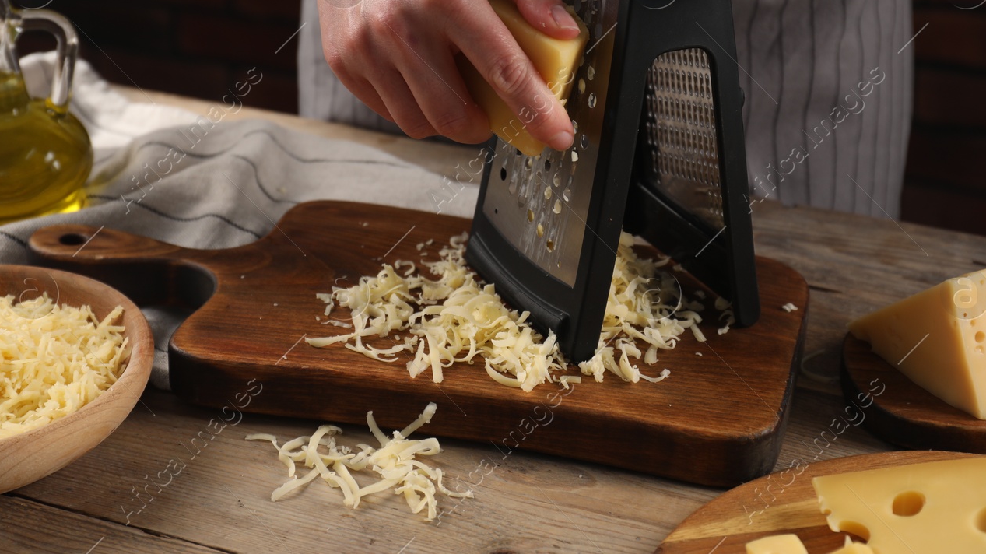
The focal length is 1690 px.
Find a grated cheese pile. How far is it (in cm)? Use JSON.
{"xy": [503, 331], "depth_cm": 69.7}
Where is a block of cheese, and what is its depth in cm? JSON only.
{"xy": [964, 342], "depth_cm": 65.7}
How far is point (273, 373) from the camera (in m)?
0.676
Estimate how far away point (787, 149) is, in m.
0.930
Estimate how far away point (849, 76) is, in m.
0.927
